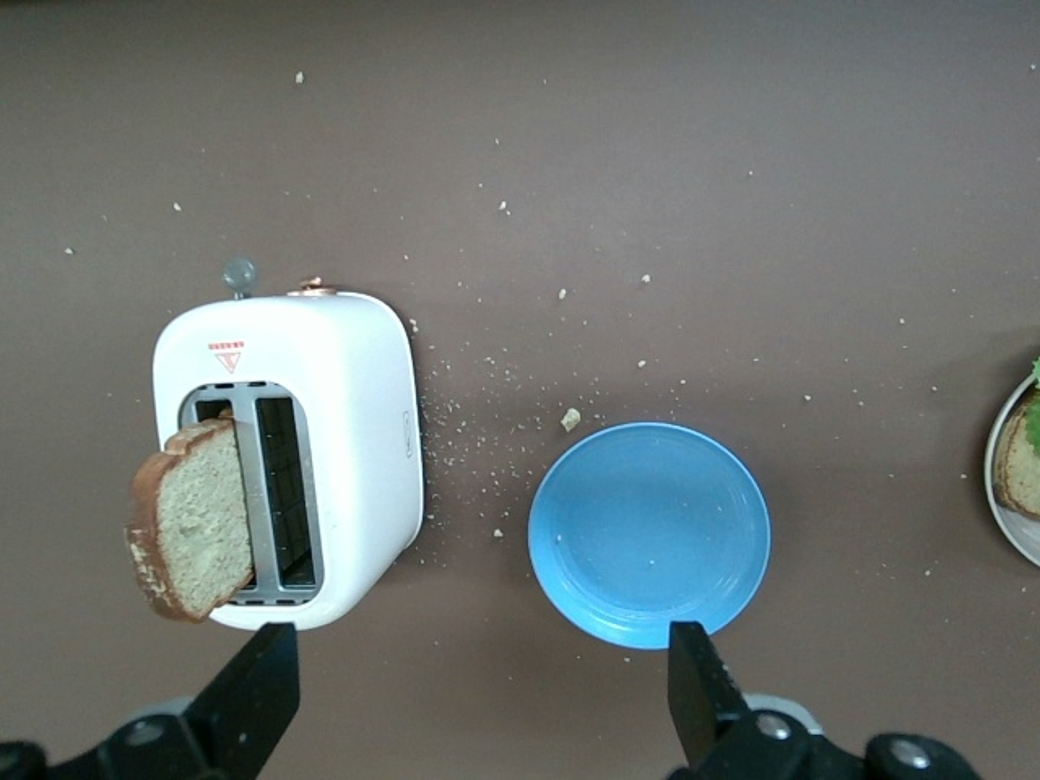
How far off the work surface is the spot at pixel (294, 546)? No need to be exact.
Roughly 0.13 m.
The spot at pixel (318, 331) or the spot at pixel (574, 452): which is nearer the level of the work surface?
The spot at pixel (574, 452).
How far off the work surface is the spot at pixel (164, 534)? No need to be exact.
Roughly 0.23 m.
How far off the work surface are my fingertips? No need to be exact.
Roughly 0.38 m.
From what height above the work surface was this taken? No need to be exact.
Roughly 0.53 m.
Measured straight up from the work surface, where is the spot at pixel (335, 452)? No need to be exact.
Roughly 0.16 m.
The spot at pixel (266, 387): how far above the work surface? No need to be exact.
Roughly 0.16 m.
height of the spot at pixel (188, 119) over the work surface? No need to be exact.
Roughly 0.00 m.
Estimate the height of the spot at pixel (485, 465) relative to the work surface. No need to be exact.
Roughly 0.00 m.
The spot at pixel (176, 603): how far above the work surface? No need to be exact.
Roughly 0.23 m.
